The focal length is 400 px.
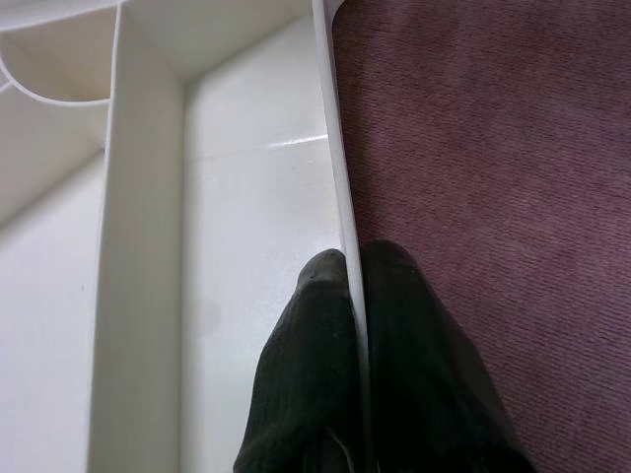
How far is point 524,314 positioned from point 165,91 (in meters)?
0.16

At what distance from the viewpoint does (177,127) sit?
0.17m

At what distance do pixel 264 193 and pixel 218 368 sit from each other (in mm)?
65

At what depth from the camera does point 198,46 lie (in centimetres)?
17.0

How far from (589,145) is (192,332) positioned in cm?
14.9

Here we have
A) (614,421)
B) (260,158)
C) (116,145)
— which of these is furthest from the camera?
(260,158)

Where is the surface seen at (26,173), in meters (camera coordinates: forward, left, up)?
(0.174, 0.129, 0.027)

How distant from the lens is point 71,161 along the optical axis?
17.6cm

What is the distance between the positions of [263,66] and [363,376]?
0.14m

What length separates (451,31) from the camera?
0.509 ft

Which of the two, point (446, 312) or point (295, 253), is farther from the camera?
point (295, 253)

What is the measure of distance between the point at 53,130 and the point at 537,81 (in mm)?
187

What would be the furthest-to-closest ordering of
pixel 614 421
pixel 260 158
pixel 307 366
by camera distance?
pixel 260 158 → pixel 614 421 → pixel 307 366

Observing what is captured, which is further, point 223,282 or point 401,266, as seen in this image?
point 223,282

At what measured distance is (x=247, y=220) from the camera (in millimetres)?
152

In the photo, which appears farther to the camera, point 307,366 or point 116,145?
point 116,145

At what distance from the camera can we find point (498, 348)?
115 millimetres

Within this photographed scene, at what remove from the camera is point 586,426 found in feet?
0.34

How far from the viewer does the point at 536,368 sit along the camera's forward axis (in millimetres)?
110

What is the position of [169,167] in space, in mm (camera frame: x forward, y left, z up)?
(157, 59, 27)

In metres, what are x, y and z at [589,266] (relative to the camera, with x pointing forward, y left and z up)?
(0.117, -0.079, -0.009)

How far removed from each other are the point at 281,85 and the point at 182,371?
0.383 ft

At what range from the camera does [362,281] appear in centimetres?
7.4
